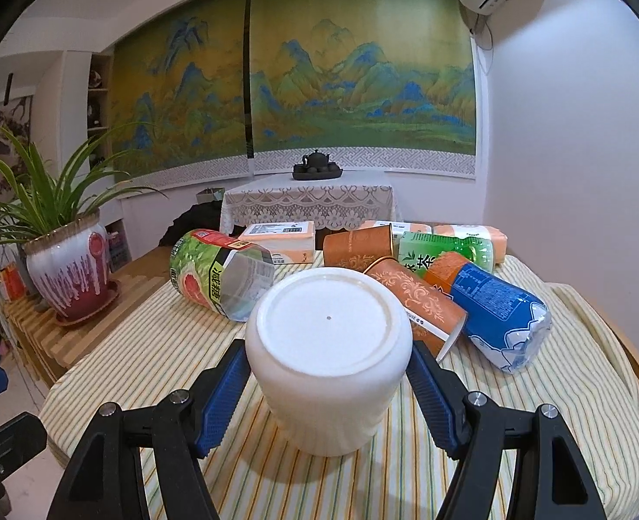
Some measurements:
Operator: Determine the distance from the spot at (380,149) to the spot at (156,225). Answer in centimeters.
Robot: 192.8
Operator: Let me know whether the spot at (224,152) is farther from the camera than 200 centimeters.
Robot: No
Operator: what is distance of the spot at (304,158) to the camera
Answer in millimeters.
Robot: 1218
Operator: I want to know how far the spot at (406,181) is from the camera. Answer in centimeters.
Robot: 161.1
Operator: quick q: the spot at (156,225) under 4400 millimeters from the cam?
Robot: Yes
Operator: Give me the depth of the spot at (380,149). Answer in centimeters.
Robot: 155.8
